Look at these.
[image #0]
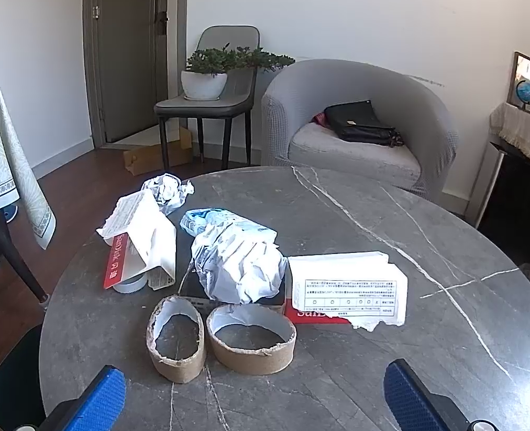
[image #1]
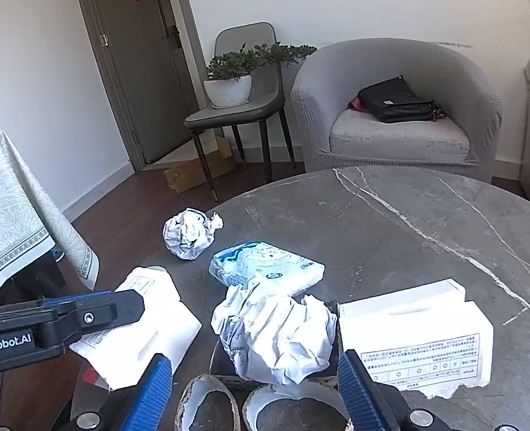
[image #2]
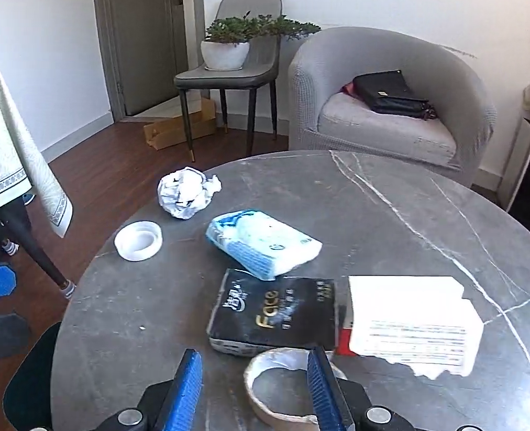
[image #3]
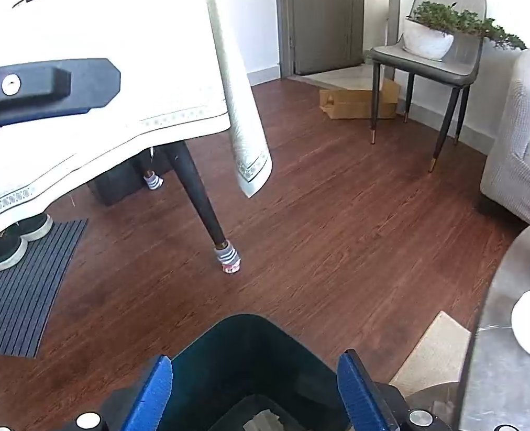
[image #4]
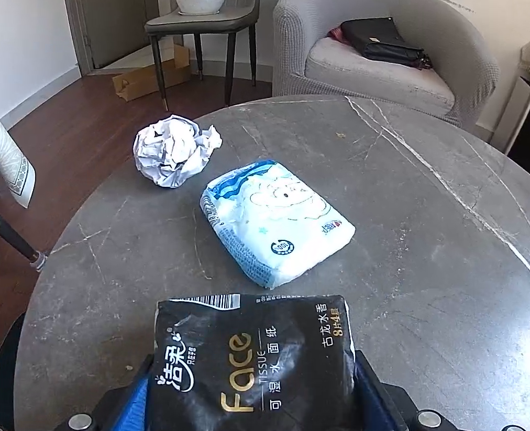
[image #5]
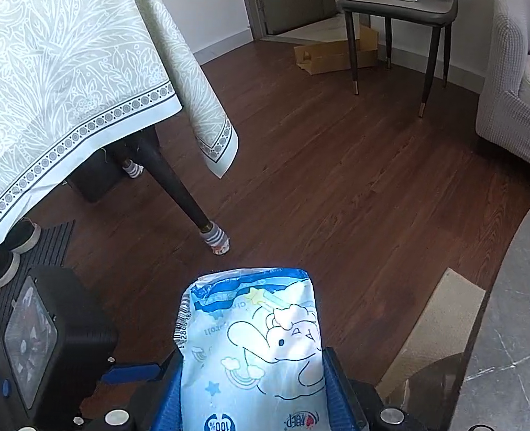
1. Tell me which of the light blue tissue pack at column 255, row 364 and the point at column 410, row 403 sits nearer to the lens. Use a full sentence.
Of the light blue tissue pack at column 255, row 364 and the point at column 410, row 403, the shallower in depth is the light blue tissue pack at column 255, row 364.
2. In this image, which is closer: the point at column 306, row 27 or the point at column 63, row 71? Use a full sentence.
In this photo, of the point at column 306, row 27 and the point at column 63, row 71, the one closer to the camera is the point at column 63, row 71.
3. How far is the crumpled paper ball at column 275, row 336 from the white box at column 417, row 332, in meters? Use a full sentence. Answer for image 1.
The distance of the crumpled paper ball at column 275, row 336 from the white box at column 417, row 332 is about 0.07 m.
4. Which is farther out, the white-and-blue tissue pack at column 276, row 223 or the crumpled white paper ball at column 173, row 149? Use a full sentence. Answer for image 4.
When the white-and-blue tissue pack at column 276, row 223 and the crumpled white paper ball at column 173, row 149 are compared by camera distance, the farther is the crumpled white paper ball.
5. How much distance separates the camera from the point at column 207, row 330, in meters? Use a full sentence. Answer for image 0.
The depth of the point at column 207, row 330 is 0.18 m.
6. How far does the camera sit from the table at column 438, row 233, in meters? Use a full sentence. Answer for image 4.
Looking through the camera, the table at column 438, row 233 is about 0.19 m away.
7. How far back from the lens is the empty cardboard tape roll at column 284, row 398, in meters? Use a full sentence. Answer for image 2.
The empty cardboard tape roll at column 284, row 398 sits 0.16 m from the camera.
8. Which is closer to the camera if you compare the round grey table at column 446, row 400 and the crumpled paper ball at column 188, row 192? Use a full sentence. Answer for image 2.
The round grey table at column 446, row 400 and the crumpled paper ball at column 188, row 192 differ in depth, and the closer of them is the round grey table.
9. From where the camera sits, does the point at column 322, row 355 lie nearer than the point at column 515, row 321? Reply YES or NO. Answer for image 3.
NO
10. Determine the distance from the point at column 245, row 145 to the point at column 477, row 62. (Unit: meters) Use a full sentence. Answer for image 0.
The straight-line distance between the point at column 245, row 145 and the point at column 477, row 62 is 1.39 m.
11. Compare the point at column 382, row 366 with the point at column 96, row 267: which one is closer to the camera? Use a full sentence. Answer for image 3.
Looking at the point at column 382, row 366 and the point at column 96, row 267, what sits nearer the lens is the point at column 382, row 366.
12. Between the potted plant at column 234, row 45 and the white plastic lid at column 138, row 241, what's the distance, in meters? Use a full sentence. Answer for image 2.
The white plastic lid at column 138, row 241 lies at a distance from the potted plant at column 234, row 45 of about 1.26 m.
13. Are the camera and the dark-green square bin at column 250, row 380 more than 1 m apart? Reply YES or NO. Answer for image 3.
NO
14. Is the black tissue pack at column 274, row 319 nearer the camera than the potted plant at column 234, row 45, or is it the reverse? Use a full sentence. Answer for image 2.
For the black tissue pack at column 274, row 319 versus the potted plant at column 234, row 45, closer to the camera is the black tissue pack.
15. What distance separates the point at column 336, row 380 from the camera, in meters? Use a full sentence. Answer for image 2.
The picture puts the point at column 336, row 380 at a depth of 0.09 m.
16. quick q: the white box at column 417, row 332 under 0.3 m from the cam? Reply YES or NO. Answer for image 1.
YES
